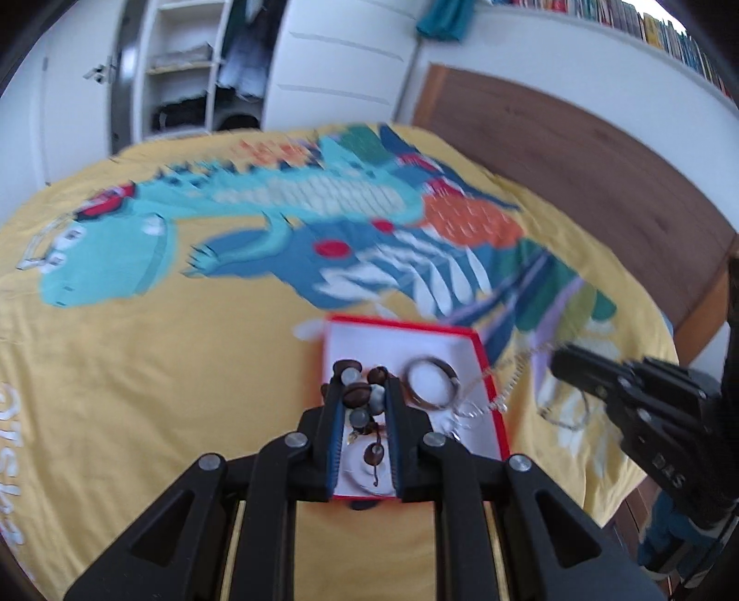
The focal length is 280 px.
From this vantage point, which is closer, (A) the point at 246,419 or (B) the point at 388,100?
(A) the point at 246,419

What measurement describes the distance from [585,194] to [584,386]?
85.4 centimetres

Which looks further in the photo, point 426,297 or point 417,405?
point 426,297

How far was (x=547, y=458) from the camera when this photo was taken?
281 millimetres

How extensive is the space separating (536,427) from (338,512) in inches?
10.66

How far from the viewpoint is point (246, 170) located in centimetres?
63.8

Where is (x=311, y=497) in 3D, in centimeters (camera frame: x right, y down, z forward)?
(-1.5, 5.0, 6.4)

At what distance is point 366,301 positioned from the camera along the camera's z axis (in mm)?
405

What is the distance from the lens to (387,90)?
1.230 metres

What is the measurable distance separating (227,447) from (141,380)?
0.133 metres

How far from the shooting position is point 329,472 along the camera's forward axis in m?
0.069

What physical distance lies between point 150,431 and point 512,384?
17.70 inches

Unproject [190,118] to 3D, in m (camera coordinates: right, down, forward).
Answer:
(-0.901, -0.991, 0.995)

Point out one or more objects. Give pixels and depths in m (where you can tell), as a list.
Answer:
- yellow bedspread (139, 370): 0.247 m
- red box (402, 328): 0.353 m
- chain (508, 389)
- dark bangle (432, 384)
- wooden headboard (578, 153): 0.600 m

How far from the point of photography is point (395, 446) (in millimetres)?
77

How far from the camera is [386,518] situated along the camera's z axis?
21.8 centimetres

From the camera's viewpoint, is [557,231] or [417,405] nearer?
[417,405]

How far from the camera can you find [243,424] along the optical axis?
0.826ft
